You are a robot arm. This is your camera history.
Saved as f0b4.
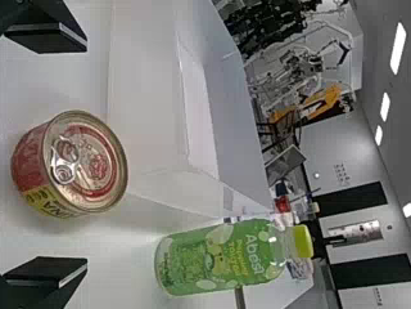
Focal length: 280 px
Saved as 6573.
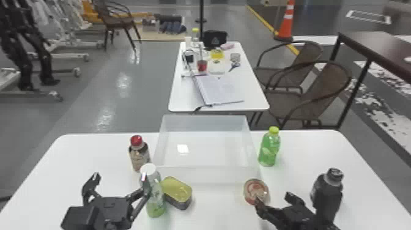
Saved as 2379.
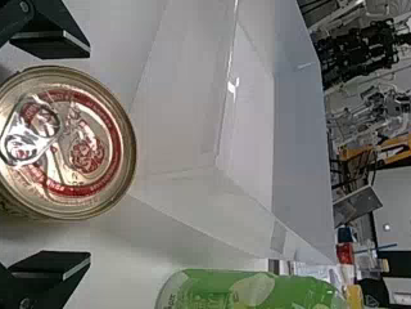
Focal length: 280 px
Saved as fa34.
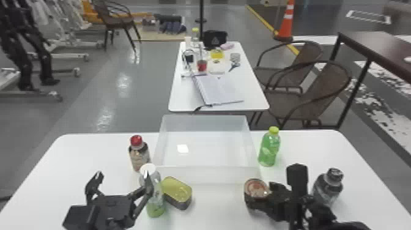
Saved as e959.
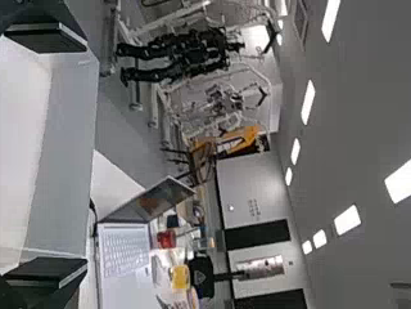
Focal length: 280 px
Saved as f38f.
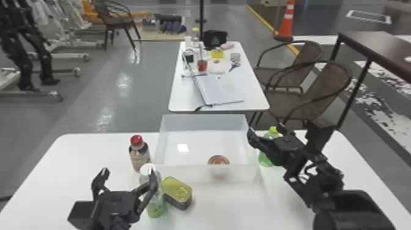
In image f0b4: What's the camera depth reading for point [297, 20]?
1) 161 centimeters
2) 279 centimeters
2
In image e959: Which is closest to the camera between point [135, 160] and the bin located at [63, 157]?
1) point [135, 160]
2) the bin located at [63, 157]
2
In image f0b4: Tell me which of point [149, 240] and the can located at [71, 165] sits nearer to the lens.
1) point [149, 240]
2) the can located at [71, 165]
2
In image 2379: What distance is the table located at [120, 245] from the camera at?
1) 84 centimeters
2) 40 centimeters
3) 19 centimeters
3
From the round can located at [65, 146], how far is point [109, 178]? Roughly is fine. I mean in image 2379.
3 centimeters
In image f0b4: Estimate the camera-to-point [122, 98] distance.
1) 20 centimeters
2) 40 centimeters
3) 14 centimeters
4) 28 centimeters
4
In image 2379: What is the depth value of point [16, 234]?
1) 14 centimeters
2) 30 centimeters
1
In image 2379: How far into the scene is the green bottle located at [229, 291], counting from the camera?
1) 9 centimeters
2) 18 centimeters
2
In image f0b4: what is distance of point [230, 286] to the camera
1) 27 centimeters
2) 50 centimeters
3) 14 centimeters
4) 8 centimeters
1
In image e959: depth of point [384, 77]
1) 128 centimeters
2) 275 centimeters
2
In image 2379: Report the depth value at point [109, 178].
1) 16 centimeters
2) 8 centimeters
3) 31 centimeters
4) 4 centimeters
1
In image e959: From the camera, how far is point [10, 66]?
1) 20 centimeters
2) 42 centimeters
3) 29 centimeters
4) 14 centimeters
2
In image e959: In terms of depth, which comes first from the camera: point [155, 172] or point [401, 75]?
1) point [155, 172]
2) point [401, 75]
2
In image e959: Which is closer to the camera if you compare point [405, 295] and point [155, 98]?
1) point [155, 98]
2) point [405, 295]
2
